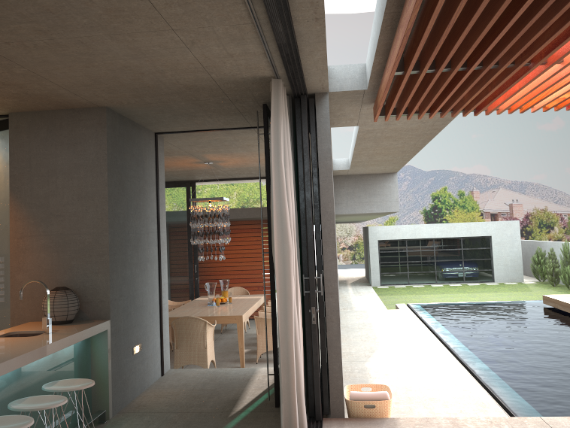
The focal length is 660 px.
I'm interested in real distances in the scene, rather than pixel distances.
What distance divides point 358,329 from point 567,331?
12.5 ft

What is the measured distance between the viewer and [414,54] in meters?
4.24

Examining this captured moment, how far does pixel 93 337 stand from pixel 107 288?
47 centimetres

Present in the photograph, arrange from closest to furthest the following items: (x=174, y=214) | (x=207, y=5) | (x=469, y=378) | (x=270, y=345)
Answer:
(x=207, y=5)
(x=469, y=378)
(x=270, y=345)
(x=174, y=214)

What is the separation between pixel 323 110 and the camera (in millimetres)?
6192

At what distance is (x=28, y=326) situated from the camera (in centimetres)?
604

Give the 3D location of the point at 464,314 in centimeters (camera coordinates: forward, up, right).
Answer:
(1516, -223, 398)

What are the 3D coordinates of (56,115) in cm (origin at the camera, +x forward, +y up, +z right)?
(639, 97, -225)

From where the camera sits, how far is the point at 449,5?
357 cm

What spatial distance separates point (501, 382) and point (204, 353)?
3.88 meters

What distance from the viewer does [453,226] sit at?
31.1 metres

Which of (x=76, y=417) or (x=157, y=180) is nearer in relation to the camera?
(x=76, y=417)

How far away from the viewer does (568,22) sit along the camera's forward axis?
12.2 feet

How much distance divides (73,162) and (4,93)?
3.30 feet

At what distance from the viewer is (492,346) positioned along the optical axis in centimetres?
1116

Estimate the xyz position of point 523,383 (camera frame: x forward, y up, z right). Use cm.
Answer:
(856, -210, 295)

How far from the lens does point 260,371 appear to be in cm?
811

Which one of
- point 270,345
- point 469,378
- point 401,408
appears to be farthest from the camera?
point 270,345

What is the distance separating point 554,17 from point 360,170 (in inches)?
438

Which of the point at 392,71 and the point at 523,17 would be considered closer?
the point at 523,17

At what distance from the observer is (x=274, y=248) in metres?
5.38

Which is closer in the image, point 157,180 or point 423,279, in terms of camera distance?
point 157,180

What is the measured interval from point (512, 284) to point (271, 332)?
22.1m
